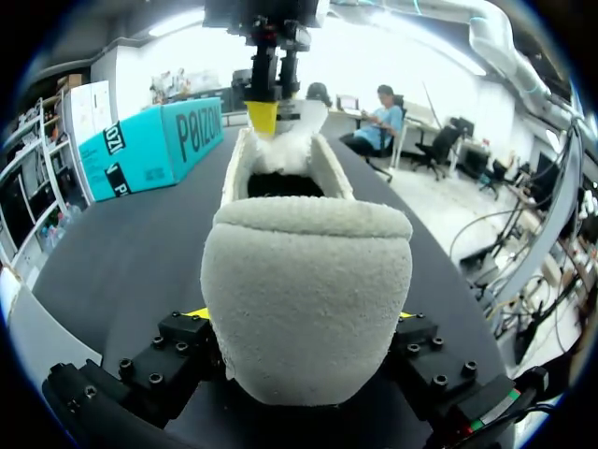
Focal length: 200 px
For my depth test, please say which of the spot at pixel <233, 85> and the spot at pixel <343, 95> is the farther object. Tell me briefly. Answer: Farther: the spot at pixel <343, 95>
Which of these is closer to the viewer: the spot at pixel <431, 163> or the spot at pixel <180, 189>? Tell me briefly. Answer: Closer: the spot at pixel <180, 189>
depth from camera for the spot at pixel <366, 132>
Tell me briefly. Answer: 6.0 ft or so.
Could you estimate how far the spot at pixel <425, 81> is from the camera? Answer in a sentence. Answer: I'd say 7.6 ft.
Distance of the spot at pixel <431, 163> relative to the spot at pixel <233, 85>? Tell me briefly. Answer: 10.7 ft or so.
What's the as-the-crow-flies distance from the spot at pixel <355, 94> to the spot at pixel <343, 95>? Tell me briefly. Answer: Roughly 1.4 ft in a straight line.
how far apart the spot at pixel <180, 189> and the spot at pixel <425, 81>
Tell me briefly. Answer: Somewhere around 13.7 ft.
